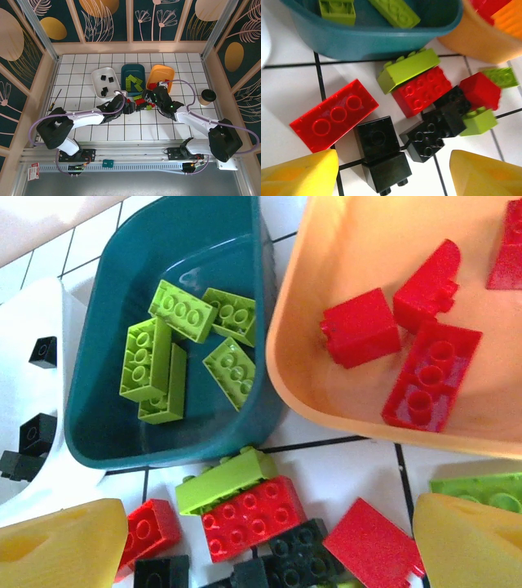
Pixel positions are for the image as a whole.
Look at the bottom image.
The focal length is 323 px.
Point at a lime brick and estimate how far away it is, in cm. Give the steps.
Pixel: (224, 477)
Endpoints: (178, 504), (270, 456)
Size in the image = √((270 - 178)² + (504 - 456)²) = 104 px
Real size ≈ 6.9 cm
Depth = focal length × real size / size in the image = 323 × 6.9 / 104 = 21.4 cm
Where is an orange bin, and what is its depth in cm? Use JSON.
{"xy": [326, 400], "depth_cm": 22.2}
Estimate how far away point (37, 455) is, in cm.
32.0
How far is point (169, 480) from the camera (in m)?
0.260
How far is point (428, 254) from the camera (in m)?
0.230
